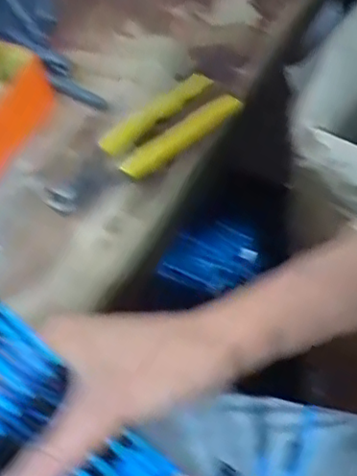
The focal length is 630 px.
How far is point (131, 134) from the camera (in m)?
0.482
